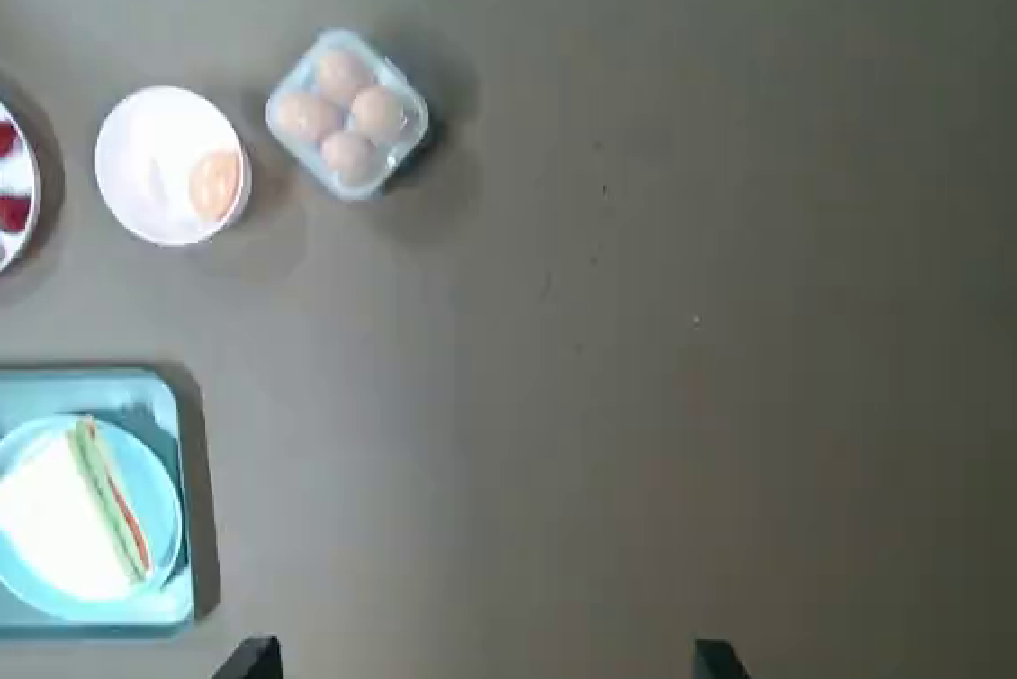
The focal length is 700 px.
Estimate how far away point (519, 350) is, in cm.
60.3
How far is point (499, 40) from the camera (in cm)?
56.6
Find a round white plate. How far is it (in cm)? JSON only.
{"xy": [11, 175], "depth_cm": 58.1}
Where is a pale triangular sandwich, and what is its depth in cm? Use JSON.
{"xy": [63, 510], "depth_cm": 57.7}
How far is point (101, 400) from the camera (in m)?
0.613
